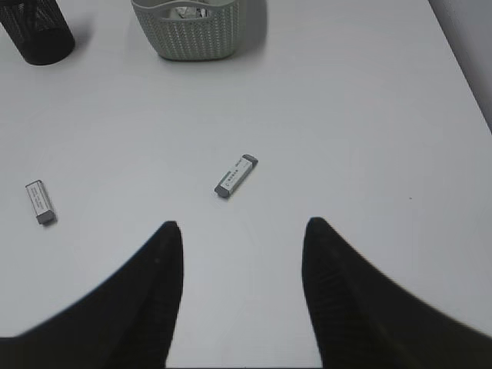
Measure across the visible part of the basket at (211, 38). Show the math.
Real span ≈ 13.0 cm
Edge pixels: (143, 30), (242, 30)
Apparent span = 242 − 143 = 99 px
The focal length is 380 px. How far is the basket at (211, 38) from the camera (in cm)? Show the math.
Distance from the camera = focal length × real span ÷ apparent span = 380 × 13.0 ÷ 99 = 49.9 cm
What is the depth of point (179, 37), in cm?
49.2
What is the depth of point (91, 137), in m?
0.463
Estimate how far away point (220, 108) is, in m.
0.482
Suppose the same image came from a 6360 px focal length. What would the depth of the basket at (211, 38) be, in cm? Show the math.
Distance from the camera = focal length × real span ÷ apparent span = 6360 × 13.0 ÷ 99 = 835.2 cm
